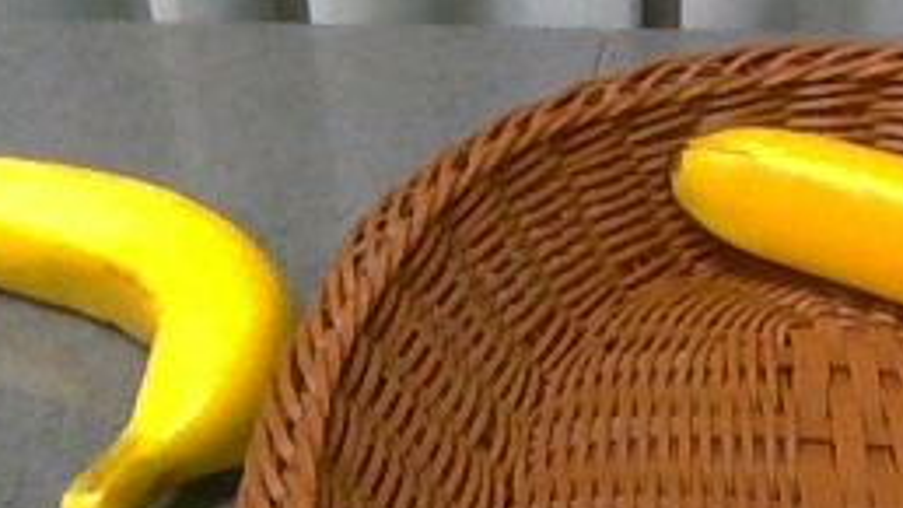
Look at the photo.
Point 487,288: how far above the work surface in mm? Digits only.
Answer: 37
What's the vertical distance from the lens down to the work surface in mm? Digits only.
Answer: 230
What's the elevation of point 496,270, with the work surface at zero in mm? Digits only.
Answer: 39
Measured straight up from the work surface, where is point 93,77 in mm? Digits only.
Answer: 0
